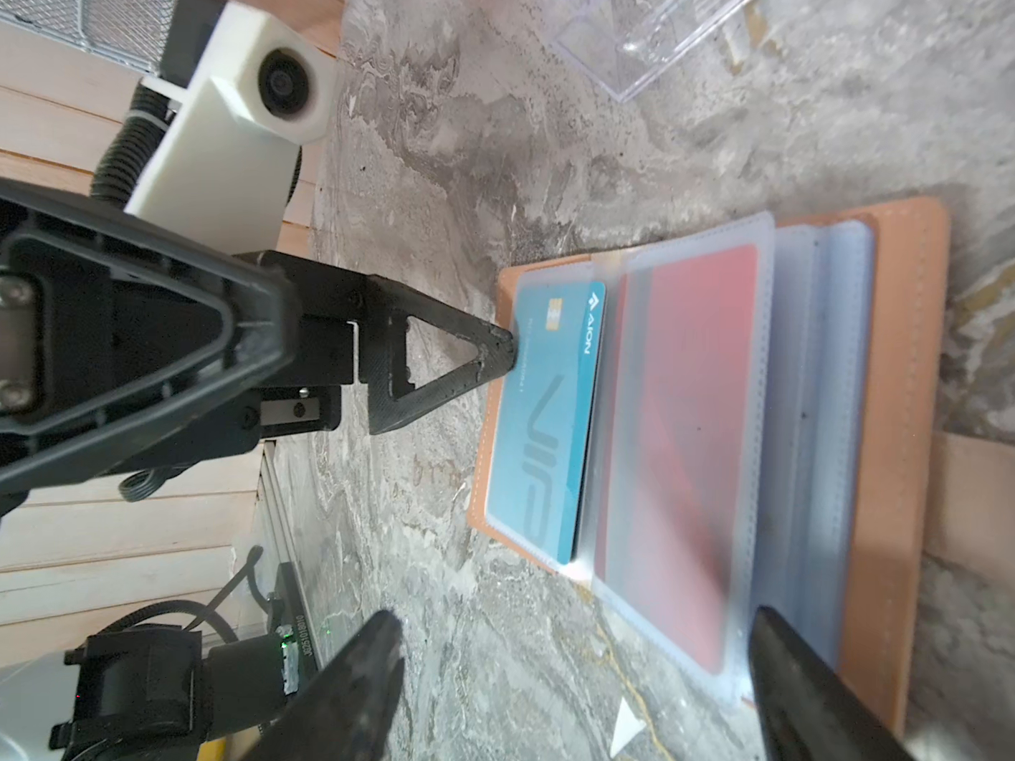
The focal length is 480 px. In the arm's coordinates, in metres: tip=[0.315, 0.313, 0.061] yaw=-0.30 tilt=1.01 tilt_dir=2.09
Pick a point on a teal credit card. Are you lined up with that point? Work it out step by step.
Teal credit card: pixel (558, 313)
Where the gripper would land, going straight down: (690, 599)
Offset right in the picture: about -0.056 m
Offset up in the picture: about 0.078 m
Picture right, in the arm's axes = (cos(yaw), sin(yaw)) = (cos(-0.30), sin(-0.30)) = (0.955, -0.296)
Picture up, in the arm's axes = (-sin(yaw), cos(yaw)) = (0.296, 0.955)
Move = offset right * picture right + offset up * picture up = -0.056 * (0.955, -0.296) + 0.078 * (0.296, 0.955) = (-0.030, 0.091) m
Goal = tip + move = (0.315, 0.313) + (-0.030, 0.091) = (0.285, 0.404) m
Distance to move = sqrt((-0.030)^2 + 0.091^2) = 0.096 m
Lined up (within 0.02 m)? 0.096 >= 0.02, so no
